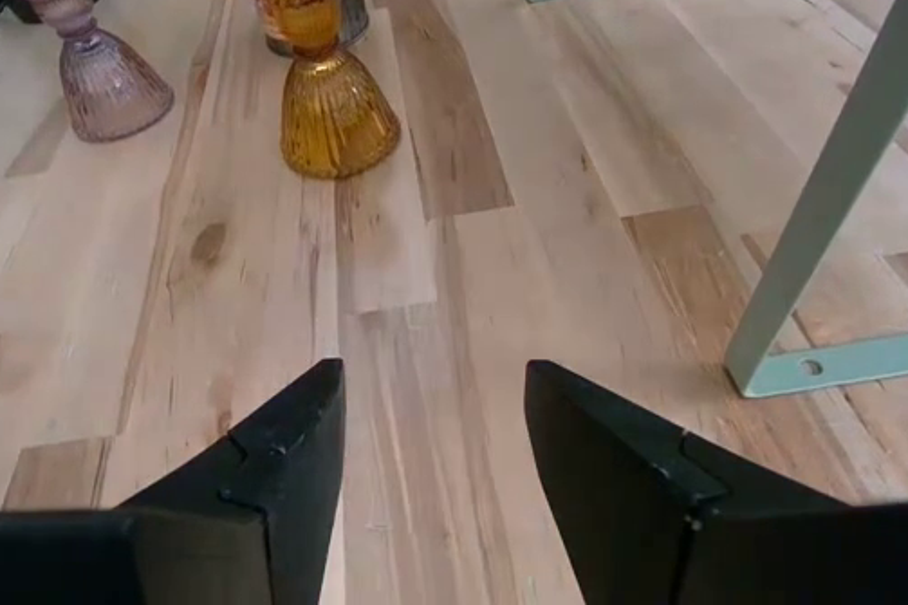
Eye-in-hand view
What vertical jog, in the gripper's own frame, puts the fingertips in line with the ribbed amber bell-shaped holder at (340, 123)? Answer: Up by 0.027 metres.
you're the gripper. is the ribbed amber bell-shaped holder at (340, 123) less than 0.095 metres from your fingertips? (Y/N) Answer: N.
